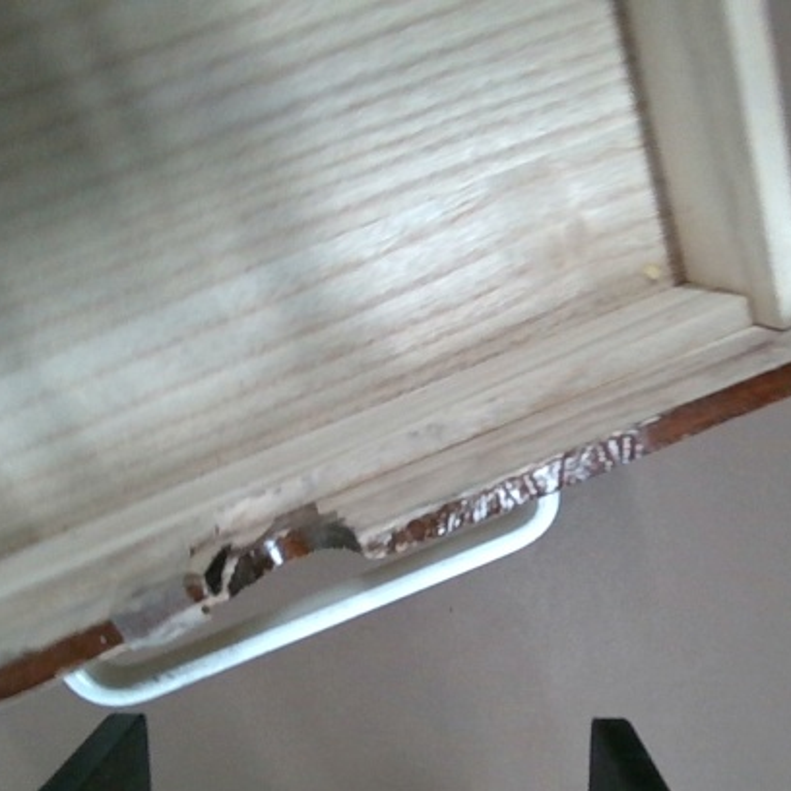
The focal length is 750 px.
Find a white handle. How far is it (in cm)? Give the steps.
Pixel: (103, 683)
Edges: (82, 695), (550, 524)
Span in the image = √((550 − 82)² + (695 − 524)²) = 498 px
Actual span ≈ 15.5 cm
Depth = focal length × actual span / span in the image = 750 × 15.5 / 498 = 23.3 cm
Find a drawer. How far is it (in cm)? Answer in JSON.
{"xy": [185, 295], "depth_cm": 22.9}
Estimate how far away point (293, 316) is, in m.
0.236
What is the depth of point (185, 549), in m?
0.210
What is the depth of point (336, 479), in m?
0.215
